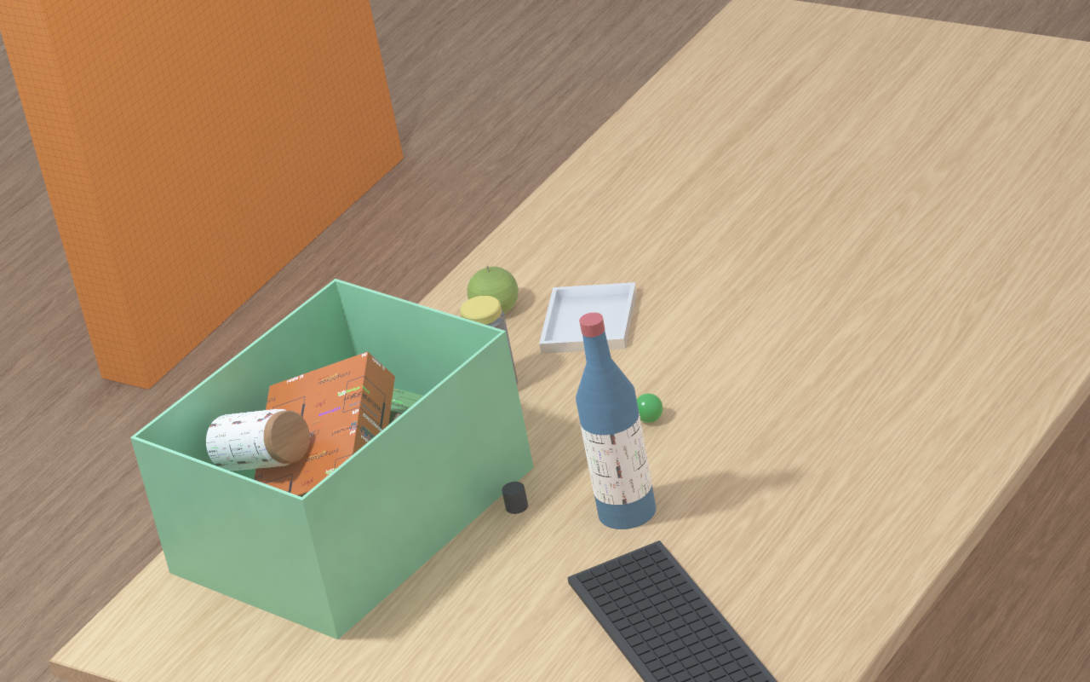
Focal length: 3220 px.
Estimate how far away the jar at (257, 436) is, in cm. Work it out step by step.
True size: about 7.1 cm
Edge pixels: (255, 412), (260, 467)
Apparent size = sqrt((260 - 255)^2 + (467 - 412)^2) = 55 px
Distance from the camera = focal length * true size / apparent size = 3220 * 7.1 / 55 = 415.7 cm
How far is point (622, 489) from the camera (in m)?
4.098
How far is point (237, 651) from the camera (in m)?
4.055
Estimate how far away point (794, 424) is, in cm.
426.2
